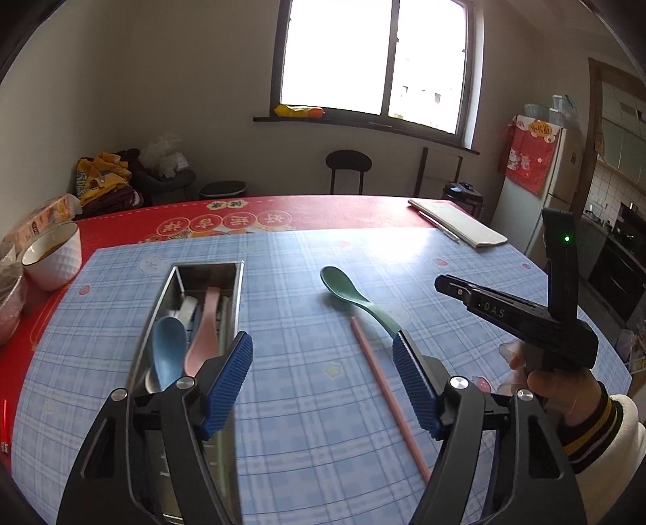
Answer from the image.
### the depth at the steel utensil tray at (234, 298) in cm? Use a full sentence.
The steel utensil tray at (234, 298) appears at a camera distance of 23.6 centimetres.

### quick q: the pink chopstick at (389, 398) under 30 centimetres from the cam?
Yep

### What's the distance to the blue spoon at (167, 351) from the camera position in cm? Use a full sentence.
From where the picture was taken, the blue spoon at (167, 351) is about 18.9 centimetres away.

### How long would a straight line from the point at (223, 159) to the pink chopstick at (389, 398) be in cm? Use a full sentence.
The straight-line distance between the point at (223, 159) and the pink chopstick at (389, 398) is 126.1 centimetres.

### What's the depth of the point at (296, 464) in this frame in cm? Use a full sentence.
The point at (296, 464) sits 14.5 centimetres from the camera.

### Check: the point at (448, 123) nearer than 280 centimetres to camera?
Yep

